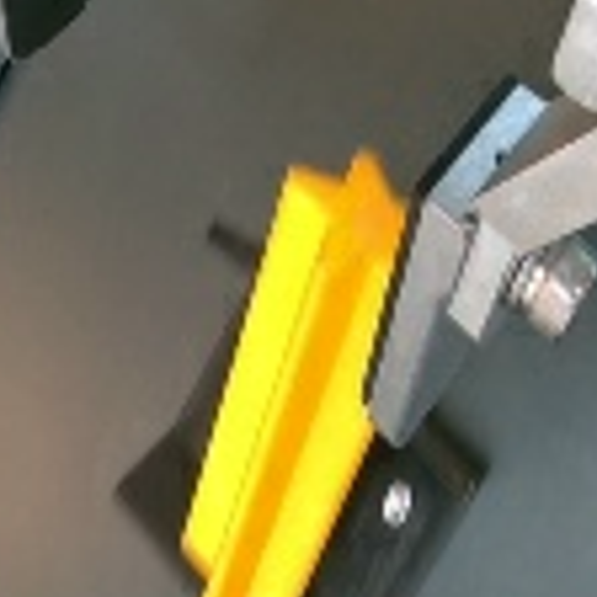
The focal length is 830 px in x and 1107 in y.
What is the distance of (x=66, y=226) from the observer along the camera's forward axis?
16.58 inches

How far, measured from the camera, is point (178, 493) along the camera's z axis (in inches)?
14.65

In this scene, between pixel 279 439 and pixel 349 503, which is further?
pixel 349 503

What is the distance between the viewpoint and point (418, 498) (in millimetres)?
360

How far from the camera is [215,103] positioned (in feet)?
1.326

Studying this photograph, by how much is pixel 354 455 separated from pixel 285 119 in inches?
6.01

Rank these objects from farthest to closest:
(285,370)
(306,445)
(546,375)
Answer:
1. (546,375)
2. (306,445)
3. (285,370)

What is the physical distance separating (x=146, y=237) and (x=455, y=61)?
0.155 m

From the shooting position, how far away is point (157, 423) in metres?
0.401

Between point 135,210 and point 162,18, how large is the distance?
2.89 inches

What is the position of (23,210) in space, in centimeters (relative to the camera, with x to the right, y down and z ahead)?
(-14.6, -3.5, 42.9)

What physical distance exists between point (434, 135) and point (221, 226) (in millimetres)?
107

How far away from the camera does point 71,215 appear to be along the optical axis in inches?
16.56

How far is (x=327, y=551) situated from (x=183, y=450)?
7.4 centimetres

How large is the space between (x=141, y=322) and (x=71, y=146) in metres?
0.081

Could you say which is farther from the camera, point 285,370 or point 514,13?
point 514,13

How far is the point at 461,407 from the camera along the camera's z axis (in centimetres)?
36.5

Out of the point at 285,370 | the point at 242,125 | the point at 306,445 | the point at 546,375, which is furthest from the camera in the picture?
the point at 242,125

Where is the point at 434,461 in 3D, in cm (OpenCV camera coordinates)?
(4.7, 4.3, 30.3)

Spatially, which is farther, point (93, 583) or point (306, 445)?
point (93, 583)

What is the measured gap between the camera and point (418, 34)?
381mm

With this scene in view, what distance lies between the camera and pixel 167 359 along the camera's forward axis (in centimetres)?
40.1

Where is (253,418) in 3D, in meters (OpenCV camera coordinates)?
(-0.017, 0.033, 0.307)
